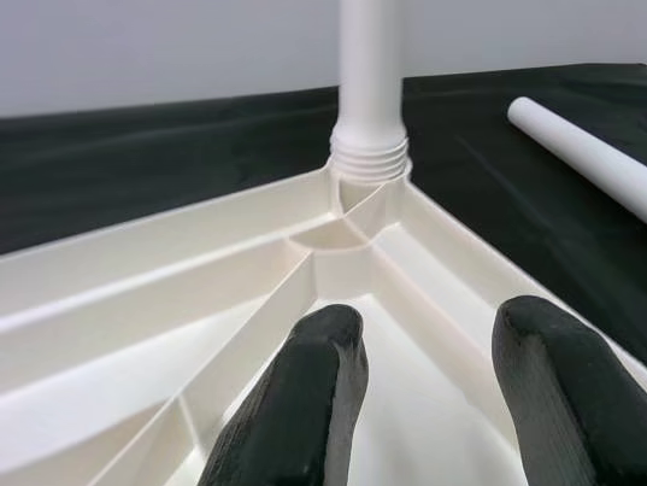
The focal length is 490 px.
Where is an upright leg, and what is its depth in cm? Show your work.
Pixel: (368, 72)
Edges: (339, 92), (401, 92)
Size in pixels = 401 - 339 = 62 px
Physical size ≈ 3.4 cm
Depth = focal length * physical size / size in pixels = 490 * 3.4 / 62 = 26.9 cm
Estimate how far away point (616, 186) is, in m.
0.37
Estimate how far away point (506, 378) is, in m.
0.09
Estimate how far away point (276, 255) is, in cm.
26.1
